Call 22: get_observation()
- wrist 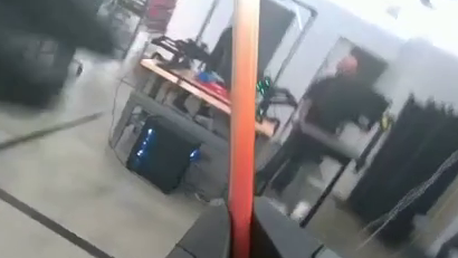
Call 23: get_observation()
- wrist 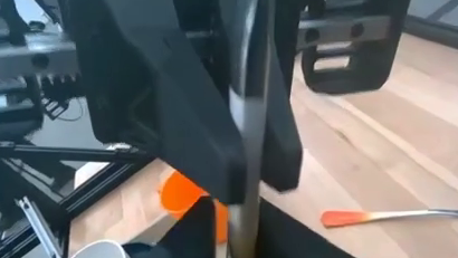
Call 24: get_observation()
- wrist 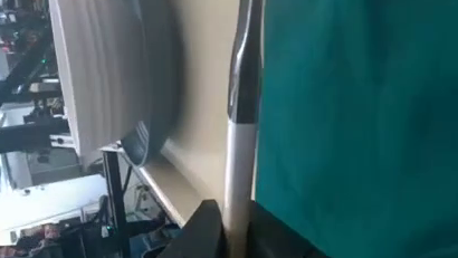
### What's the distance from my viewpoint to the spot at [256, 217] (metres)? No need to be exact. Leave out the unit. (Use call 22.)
0.1

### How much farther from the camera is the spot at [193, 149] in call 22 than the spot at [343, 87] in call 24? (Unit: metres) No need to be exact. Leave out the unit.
2.7

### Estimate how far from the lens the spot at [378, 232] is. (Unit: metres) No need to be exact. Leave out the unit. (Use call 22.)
4.0

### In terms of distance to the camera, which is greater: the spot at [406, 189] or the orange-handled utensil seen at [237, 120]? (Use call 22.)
spot at [406, 189]

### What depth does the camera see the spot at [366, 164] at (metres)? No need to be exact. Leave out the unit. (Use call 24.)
0.1

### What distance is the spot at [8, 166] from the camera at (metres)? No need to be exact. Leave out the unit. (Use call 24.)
3.3

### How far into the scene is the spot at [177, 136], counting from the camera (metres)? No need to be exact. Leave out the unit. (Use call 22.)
2.9

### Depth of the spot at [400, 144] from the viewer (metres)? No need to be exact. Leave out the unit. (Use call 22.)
3.9

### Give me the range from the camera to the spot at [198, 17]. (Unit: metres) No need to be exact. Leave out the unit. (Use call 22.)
3.6

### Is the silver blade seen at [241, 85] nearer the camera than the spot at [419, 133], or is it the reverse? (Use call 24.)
silver blade seen at [241, 85]

